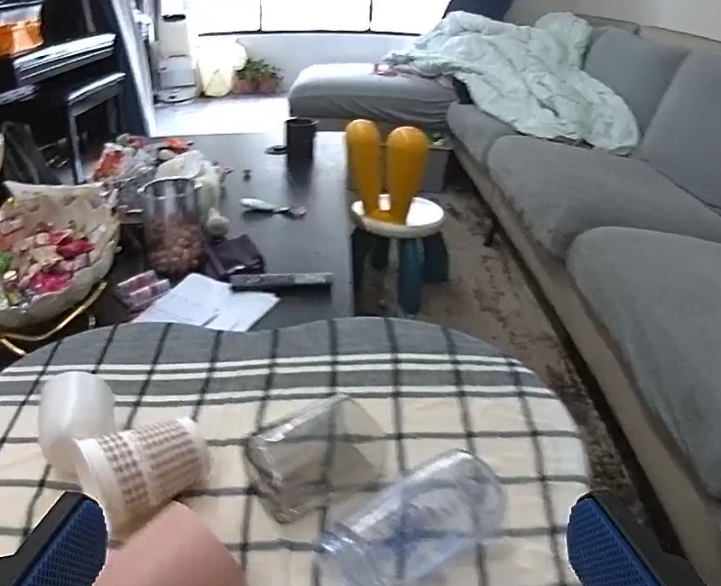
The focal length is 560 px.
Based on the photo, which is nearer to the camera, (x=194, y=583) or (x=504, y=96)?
(x=194, y=583)

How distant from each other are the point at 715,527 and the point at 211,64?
182.71 inches

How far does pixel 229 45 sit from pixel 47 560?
4838 millimetres

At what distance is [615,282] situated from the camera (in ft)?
3.200

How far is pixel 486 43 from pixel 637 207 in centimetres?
150.8

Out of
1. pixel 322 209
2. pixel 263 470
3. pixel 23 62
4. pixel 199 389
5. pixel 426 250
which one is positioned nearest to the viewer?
pixel 263 470

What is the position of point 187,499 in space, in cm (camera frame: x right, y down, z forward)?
(-13.3, 15.7, 39.1)

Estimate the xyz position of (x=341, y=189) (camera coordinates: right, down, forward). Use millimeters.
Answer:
(-42, -237, 1255)

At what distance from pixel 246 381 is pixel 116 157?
34.44 inches

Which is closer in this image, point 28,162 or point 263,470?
point 263,470

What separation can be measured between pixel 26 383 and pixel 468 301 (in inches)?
51.13

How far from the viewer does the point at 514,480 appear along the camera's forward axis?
421mm

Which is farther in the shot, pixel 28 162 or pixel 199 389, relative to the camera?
pixel 28 162

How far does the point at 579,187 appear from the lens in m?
1.306

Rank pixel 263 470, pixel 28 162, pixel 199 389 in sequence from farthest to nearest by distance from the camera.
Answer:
pixel 28 162 → pixel 199 389 → pixel 263 470

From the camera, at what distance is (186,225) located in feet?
2.840

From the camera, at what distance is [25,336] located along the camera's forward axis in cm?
63.4

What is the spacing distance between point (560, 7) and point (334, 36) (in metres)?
2.073

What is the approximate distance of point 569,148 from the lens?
1.631 metres

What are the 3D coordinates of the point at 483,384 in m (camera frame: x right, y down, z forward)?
(0.119, 0.087, 0.523)

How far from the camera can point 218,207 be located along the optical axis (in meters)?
1.127

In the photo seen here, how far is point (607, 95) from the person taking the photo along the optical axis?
1.918m

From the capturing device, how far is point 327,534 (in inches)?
12.53
